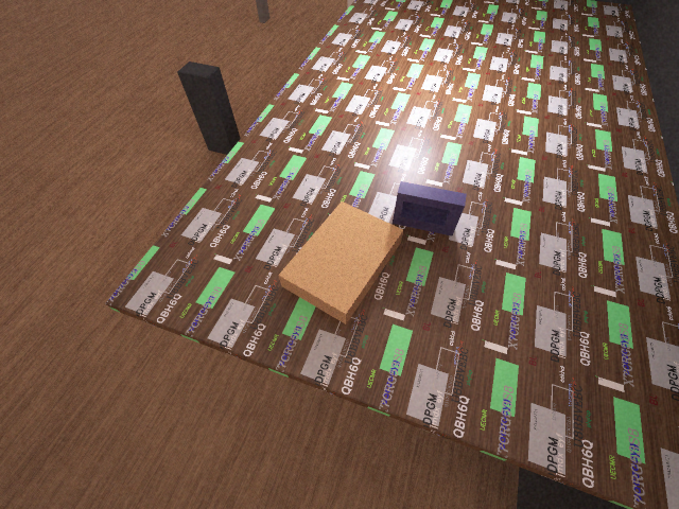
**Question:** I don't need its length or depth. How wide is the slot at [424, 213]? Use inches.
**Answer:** 1.8

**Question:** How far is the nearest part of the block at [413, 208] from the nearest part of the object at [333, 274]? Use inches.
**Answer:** 1.4

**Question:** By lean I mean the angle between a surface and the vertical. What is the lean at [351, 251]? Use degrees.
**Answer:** 90

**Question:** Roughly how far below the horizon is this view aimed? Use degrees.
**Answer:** 56

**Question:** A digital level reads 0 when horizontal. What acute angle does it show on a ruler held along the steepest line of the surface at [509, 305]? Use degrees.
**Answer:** 0

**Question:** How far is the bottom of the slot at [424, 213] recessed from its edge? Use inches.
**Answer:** 0.9

